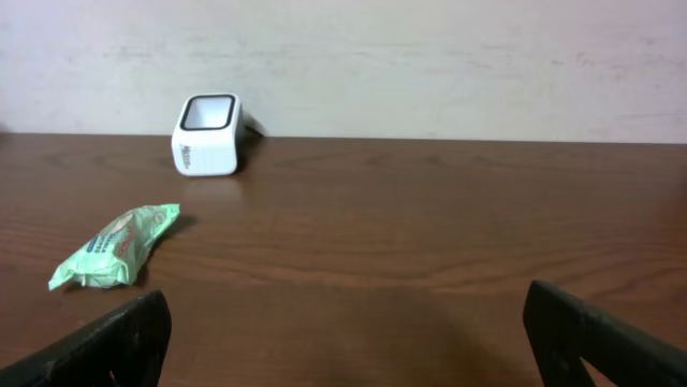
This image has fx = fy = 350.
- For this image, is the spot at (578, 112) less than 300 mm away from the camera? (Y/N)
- N
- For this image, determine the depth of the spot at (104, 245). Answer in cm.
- about 31.5 cm
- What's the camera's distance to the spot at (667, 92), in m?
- about 0.525 m
